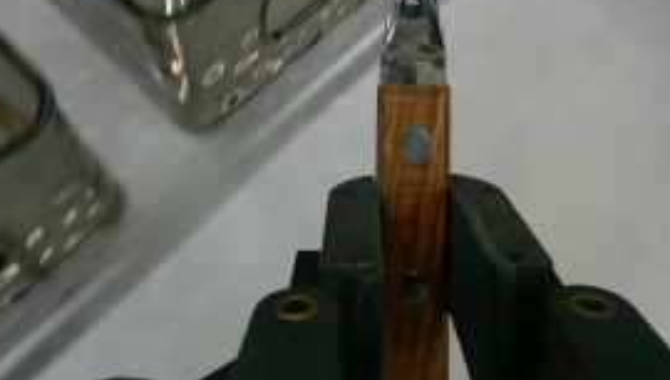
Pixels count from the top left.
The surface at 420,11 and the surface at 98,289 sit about 0.151 metres from each other.
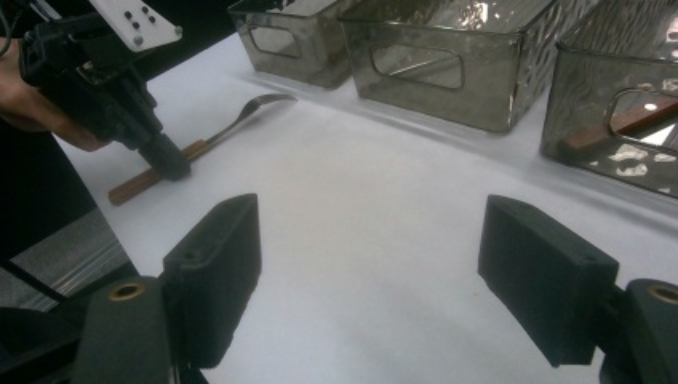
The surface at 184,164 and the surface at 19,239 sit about 1.332 metres from each other.
